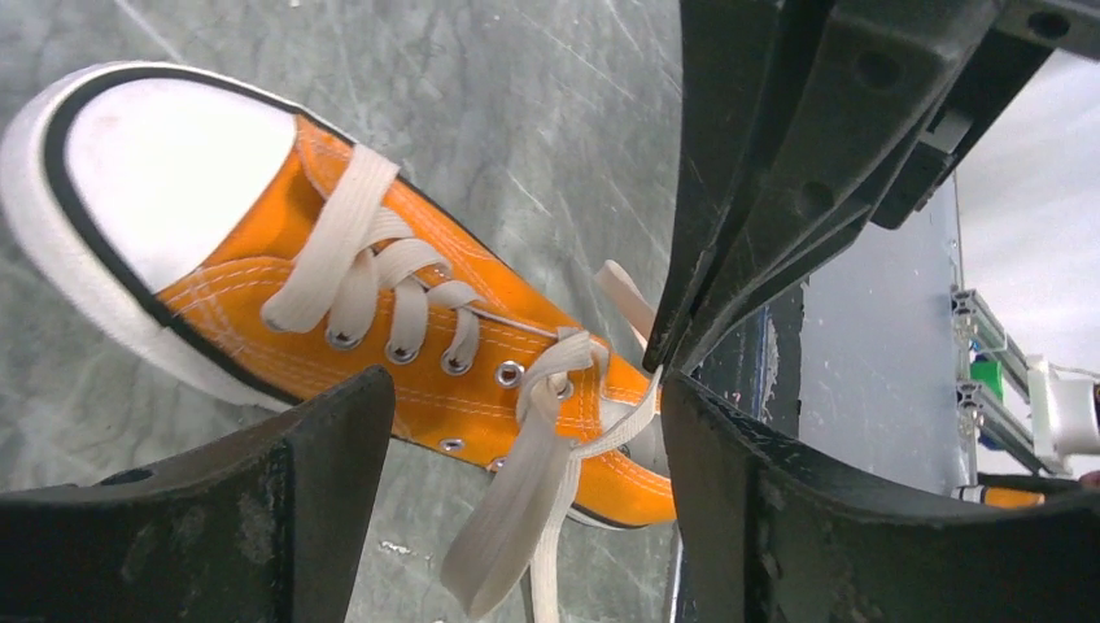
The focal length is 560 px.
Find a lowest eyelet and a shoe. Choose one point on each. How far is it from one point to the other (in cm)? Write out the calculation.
Lowest eyelet: pixel (510, 370), depth ≈ 17.7 cm
Shoe: pixel (231, 234), depth ≈ 13.6 cm
Gap in the image plane ≈ 7.5 cm
Depth gap = 17.7 - 13.6 = 4.1 cm
Distance = √(gap in the image plane² + depth gap²) = √(7.5² + 4.1²) = 8.5 cm
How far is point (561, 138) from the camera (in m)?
0.28
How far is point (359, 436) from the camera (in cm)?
12.4
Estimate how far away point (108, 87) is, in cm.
12.7
